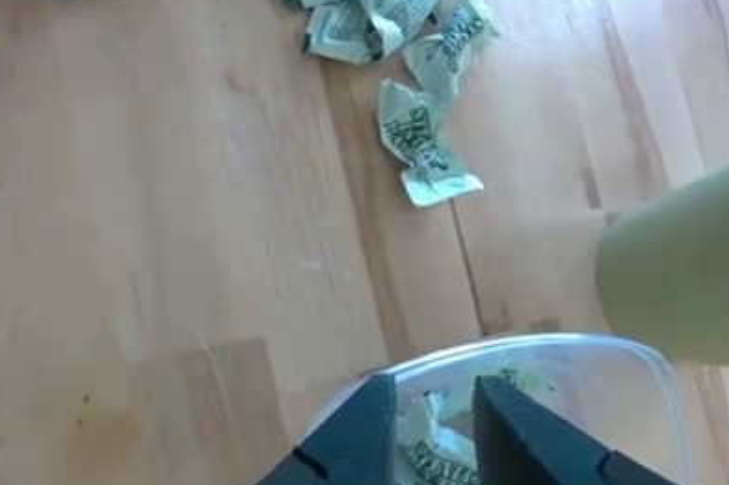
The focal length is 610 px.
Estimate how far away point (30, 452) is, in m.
0.165
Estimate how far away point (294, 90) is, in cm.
21.9
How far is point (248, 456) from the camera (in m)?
0.192
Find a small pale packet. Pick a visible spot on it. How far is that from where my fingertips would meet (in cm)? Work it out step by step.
Where the fingertips would meet: at (449, 408), depth ≈ 10.9 cm
Small pale packet: at (437, 179), depth ≈ 23.4 cm
Forward = object depth - fingertip depth = 23.4 - 10.9 = 12.5 cm
Right of the fingertips ≈ 0.8 cm
Down from the fingertips ≈ -6.7 cm
Total distance = √(forward² + right² + down²) = √(12.5² + 0.8² + (-6.7)²) = 14.2 cm
